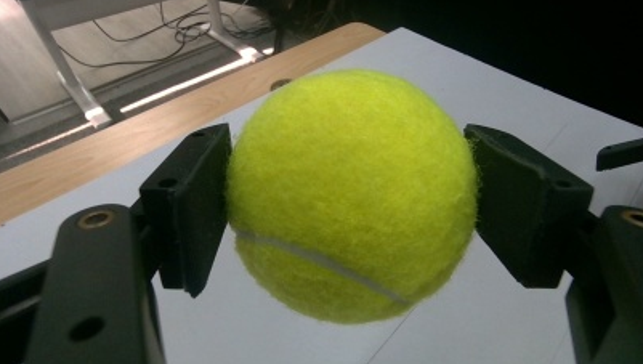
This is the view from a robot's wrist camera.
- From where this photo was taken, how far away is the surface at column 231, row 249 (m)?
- About 0.294 m
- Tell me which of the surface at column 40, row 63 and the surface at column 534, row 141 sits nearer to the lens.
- The surface at column 534, row 141
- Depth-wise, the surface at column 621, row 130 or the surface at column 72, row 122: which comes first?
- The surface at column 621, row 130
